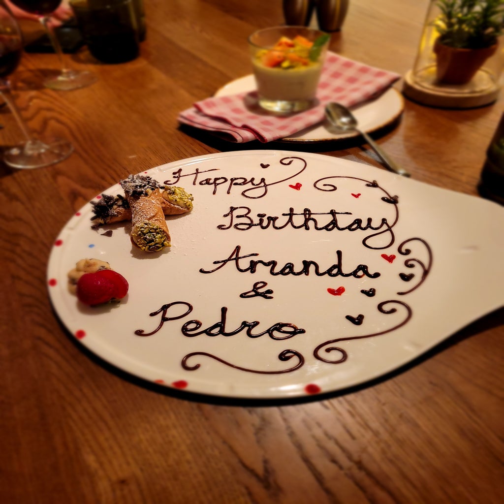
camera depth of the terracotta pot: 56 cm
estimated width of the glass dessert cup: 7 cm
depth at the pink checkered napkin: 55 cm
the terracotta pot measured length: 6 cm
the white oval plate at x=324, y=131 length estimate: 17 cm
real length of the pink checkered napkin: 22 cm
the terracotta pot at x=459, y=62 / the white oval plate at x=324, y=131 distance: 15 cm
